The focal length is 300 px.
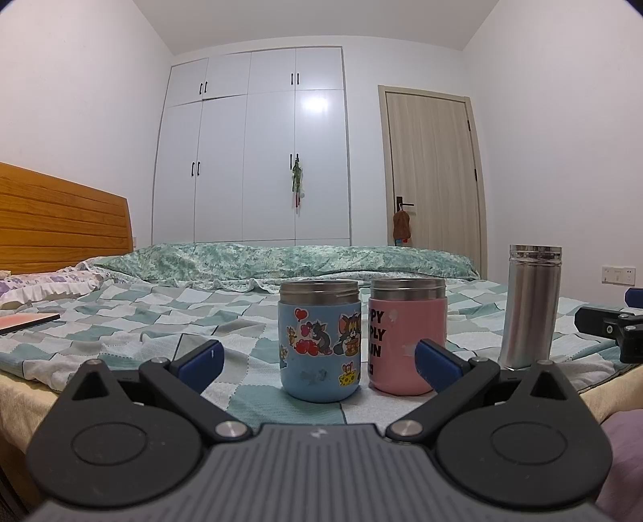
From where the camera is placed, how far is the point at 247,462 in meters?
0.05

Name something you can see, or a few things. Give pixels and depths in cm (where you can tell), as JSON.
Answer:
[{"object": "rolled green quilt", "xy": [281, 261], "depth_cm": 124.4}, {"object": "flat orange book", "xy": [24, 321]}, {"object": "blue cartoon cup", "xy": [319, 339], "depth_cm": 25.8}, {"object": "wooden headboard", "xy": [60, 229]}, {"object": "pink cup", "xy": [406, 335], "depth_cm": 26.3}]

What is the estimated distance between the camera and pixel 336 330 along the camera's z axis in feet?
0.85

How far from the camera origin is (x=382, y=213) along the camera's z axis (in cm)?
237.8

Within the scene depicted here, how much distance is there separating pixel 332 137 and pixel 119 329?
227.8 cm

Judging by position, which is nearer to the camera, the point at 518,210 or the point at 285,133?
the point at 518,210

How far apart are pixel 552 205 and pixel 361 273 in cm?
149.7

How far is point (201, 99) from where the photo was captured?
2325 millimetres

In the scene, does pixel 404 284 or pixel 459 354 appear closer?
pixel 404 284

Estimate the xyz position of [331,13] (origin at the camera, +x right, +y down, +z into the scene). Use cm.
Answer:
(6.8, -234.2, 201.2)

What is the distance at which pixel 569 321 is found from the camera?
1.382 ft

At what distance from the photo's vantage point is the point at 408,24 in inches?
82.92

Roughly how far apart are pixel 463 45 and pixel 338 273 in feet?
9.77

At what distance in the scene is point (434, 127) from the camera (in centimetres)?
236.6

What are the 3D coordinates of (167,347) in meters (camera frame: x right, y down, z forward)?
(-0.206, 0.104, 0.347)

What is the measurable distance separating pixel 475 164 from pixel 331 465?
2881mm

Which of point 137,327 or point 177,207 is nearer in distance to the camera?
point 137,327

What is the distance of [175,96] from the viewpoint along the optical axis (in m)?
2.32
